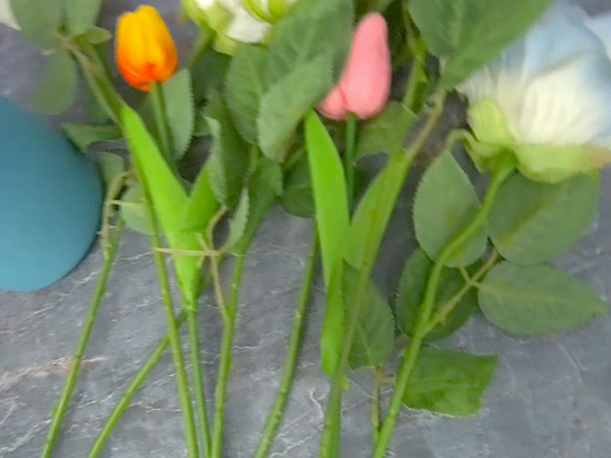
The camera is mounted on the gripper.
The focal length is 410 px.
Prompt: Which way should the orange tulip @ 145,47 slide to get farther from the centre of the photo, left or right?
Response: left

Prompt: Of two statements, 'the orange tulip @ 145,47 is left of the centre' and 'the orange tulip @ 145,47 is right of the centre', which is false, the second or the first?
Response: the second

